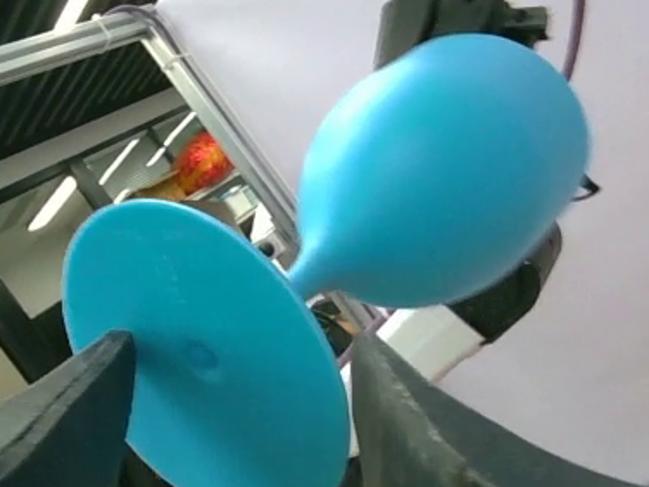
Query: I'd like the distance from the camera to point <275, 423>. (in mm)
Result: approximately 125 mm
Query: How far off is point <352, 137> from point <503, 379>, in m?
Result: approximately 0.734 m
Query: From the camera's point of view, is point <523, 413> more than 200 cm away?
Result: no
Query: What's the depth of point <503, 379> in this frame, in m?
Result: approximately 0.861 m
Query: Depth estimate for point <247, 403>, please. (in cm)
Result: approximately 12.7 cm
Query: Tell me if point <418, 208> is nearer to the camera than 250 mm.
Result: yes
